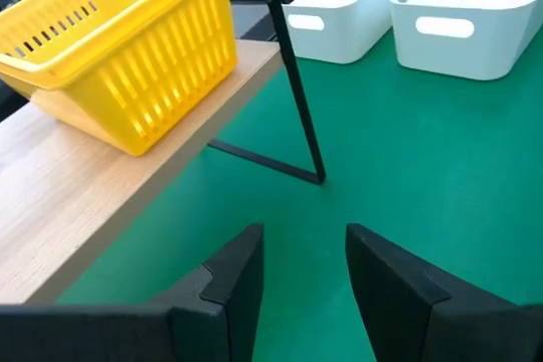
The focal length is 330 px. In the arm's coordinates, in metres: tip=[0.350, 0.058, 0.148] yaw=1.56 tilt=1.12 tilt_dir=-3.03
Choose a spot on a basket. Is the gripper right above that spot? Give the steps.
Basket: pixel (117, 61)
Where the gripper would land: below the image
Offset right in the image ≈ -0.071 m
Offset up in the image ≈ 0.072 m
Image right, in the arm's axes = (cos(yaw), sin(yaw)) = (cos(1.56), sin(1.56)) = (0.011, 1.000)
Image up, in the arm's axes = (-sin(yaw), cos(yaw)) = (-1.000, 0.011)
Move = offset right · image right + offset up · image up = -0.071 · (0.011, 1.000) + 0.072 · (-1.000, 0.011) = (-0.073, -0.070) m
New position = tip + move = (0.350, 0.058) + (-0.073, -0.070) = (0.277, -0.012) m
Length of the move = √((-0.073)² + (-0.070)²) = 0.101 m
Lined up (within 0.02 m)? 0.101 ≥ 0.02, so no
